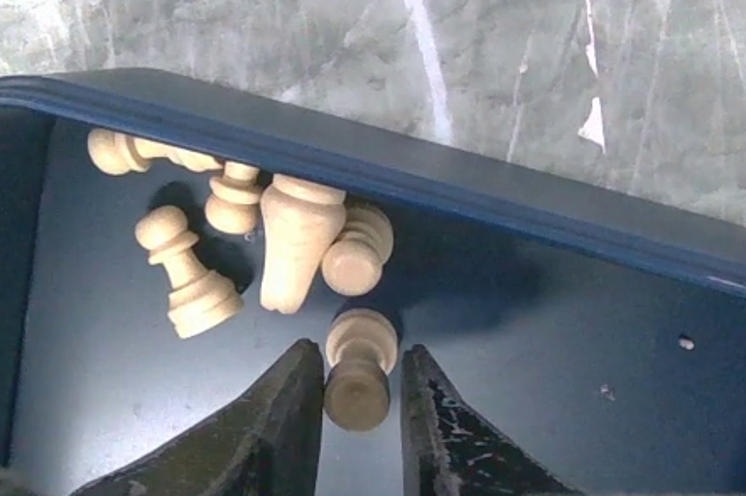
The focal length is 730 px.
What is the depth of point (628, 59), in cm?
15.6
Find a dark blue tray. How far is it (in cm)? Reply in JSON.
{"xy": [559, 282], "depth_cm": 16.8}
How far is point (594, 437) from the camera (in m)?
0.179
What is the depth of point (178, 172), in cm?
16.0
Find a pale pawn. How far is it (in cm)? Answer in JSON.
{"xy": [206, 302], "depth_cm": 15.6}
